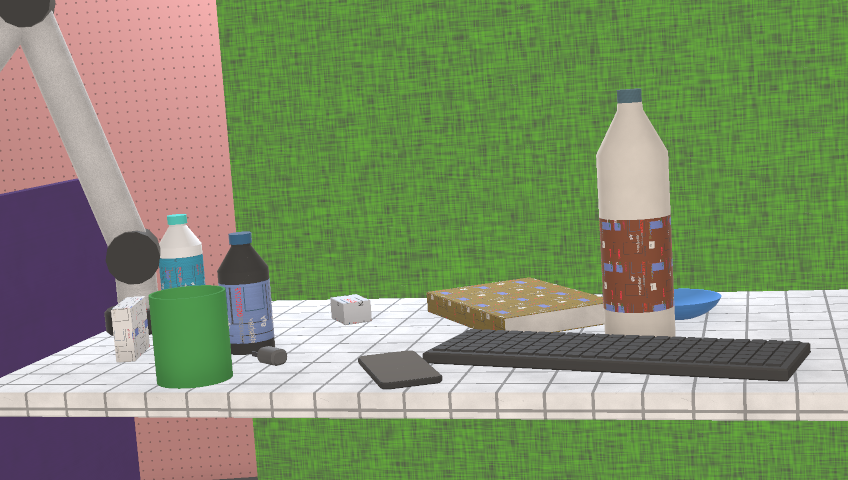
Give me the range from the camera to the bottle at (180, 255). Approximately 1.96m.
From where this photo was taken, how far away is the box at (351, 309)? Approximately 1.82m.
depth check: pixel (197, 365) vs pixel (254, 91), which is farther Pixel (254, 91).
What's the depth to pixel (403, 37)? Approximately 2.28m.
